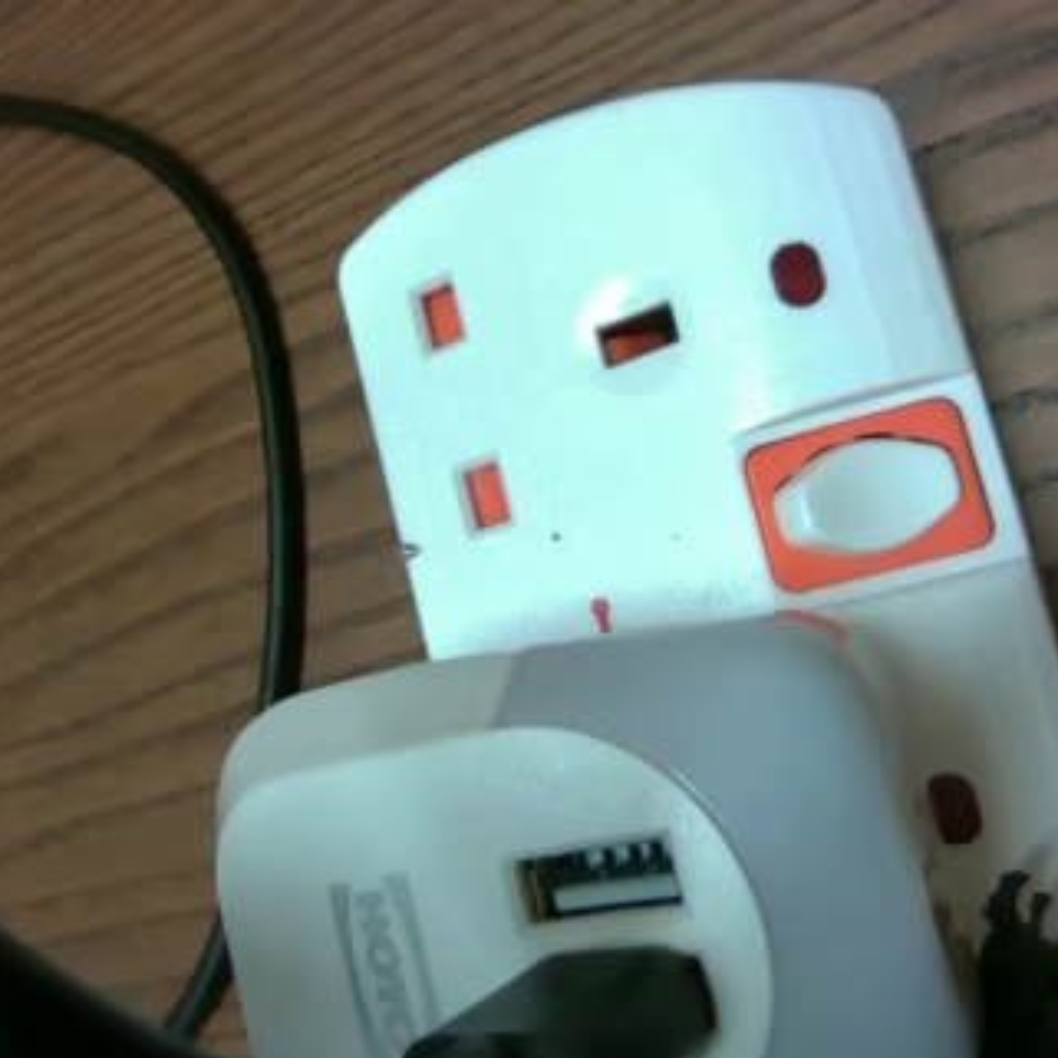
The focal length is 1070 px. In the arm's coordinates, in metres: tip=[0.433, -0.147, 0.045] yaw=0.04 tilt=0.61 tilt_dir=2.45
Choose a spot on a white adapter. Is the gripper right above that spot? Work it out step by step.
White adapter: pixel (499, 809)
Spot straight below the gripper: (446, 981)
Error right in the image: about 0.008 m
Error up in the image: about 0.018 m
Image right, in the arm's axes = (cos(yaw), sin(yaw)) = (cos(0.04), sin(0.04)) = (0.999, 0.040)
Image up, in the arm's axes = (-sin(yaw), cos(yaw)) = (-0.040, 0.999)
Move = error right * image right + error up * image up = 0.008 * (0.999, 0.040) + 0.018 * (-0.040, 0.999) = (0.007, 0.018) m
Target = tip + move = (0.433, -0.147) + (0.007, 0.018) = (0.440, -0.129) m
Distance to move = sqrt(0.007^2 + 0.018^2) = 0.019 m
Lined up (within 0.02 m)? 0.019 < 0.02, so yes
